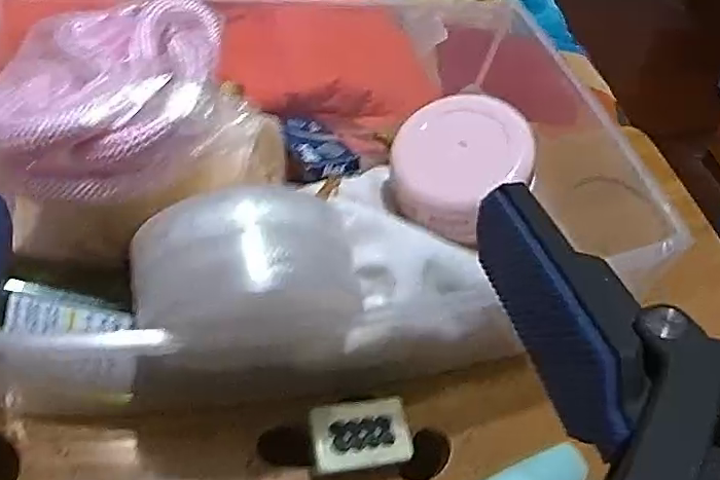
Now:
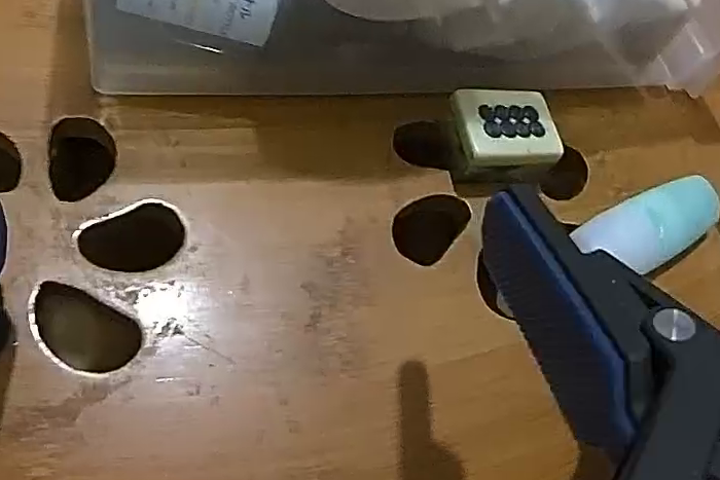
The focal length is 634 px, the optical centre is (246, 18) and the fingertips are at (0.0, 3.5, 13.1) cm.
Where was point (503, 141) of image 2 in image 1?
[349, 455]
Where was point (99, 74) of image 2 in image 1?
[3, 397]
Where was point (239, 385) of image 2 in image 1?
out of view
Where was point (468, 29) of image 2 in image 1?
[321, 364]
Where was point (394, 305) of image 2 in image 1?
out of view
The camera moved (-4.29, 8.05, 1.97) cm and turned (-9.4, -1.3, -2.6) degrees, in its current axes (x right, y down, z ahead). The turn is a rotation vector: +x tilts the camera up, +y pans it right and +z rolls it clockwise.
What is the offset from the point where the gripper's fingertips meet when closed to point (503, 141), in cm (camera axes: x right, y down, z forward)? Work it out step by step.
In image 1: (349, 455)
Lens distortion: too large to triangulate
Depth ~ 17.3 cm
Right of the camera ~ 7.5 cm
Down from the camera ~ 3.6 cm
Offset = (right, down, depth) - fingertips = (7.5, 3.6, 17.3) - (0.0, 3.5, 13.1) = (7.5, 0.1, 4.2) cm
Between the fingers? no
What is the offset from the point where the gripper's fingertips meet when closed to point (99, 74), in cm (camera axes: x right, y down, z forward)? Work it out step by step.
In image 1: (3, 397)
Lens distortion: too large to triangulate
Depth ~ 17.4 cm
Right of the camera = (x - centre x) * depth / focal length = (99 - 246) * 17.4 / 634 = -4.0 cm
Down from the camera = (y - centre y) * depth / focal length = (74 - 18) * 17.4 / 634 = 1.5 cm
Offset = (right, down, depth) - fingertips = (-4.0, 1.5, 17.4) - (0.0, 3.5, 13.1) = (-4.0, -2.0, 4.3) cm
Between the fingers? no
